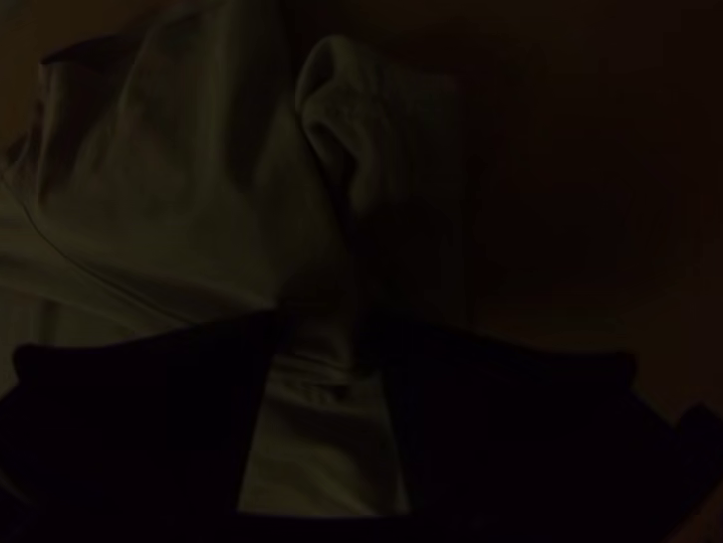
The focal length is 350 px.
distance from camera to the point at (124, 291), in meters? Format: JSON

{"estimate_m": 0.113}

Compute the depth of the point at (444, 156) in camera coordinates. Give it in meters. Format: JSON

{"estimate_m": 0.093}

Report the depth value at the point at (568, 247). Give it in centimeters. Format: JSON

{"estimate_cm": 10.9}

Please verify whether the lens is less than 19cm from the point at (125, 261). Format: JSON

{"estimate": true}

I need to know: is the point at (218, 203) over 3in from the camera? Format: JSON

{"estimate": true}

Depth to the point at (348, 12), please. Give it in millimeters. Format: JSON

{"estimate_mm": 112}

